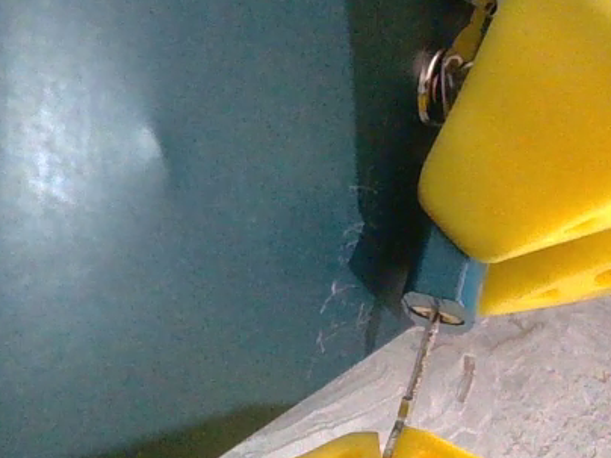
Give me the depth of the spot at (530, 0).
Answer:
0.068 meters
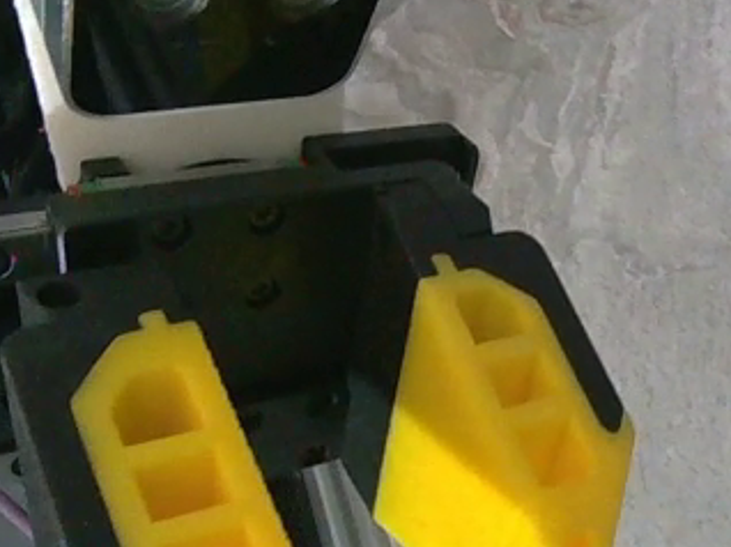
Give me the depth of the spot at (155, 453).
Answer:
0.114 meters
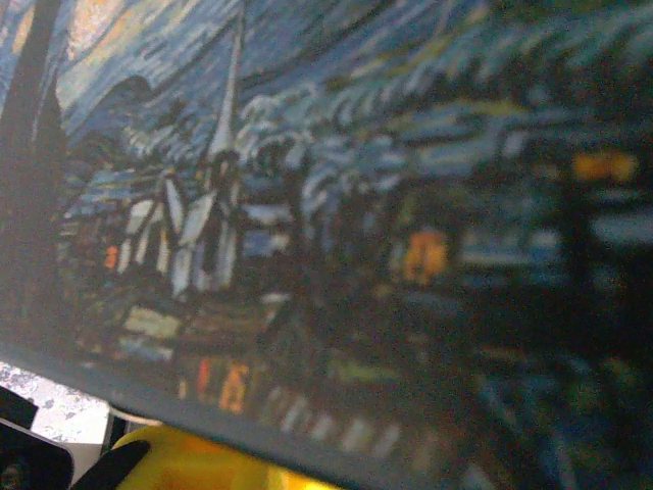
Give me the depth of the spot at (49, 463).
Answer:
0.124 meters
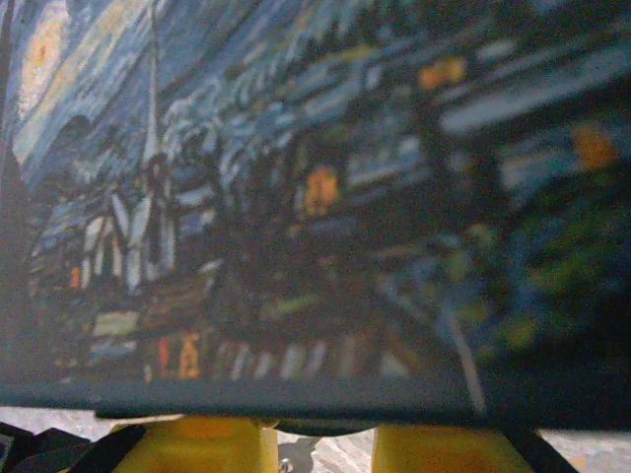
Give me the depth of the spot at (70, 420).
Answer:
0.318 meters
